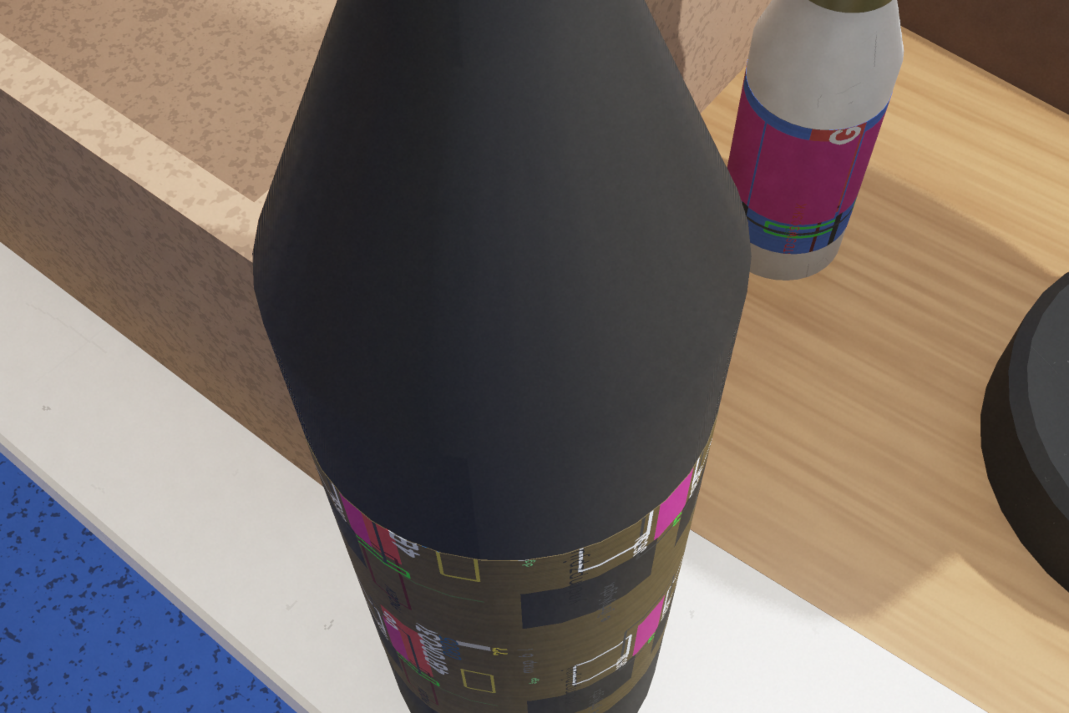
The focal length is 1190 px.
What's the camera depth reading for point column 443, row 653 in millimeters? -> 242
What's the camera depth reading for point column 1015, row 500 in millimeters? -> 344
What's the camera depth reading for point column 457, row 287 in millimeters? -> 147
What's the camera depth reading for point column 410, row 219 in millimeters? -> 143
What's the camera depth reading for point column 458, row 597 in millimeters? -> 209
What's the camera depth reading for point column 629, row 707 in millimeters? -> 308
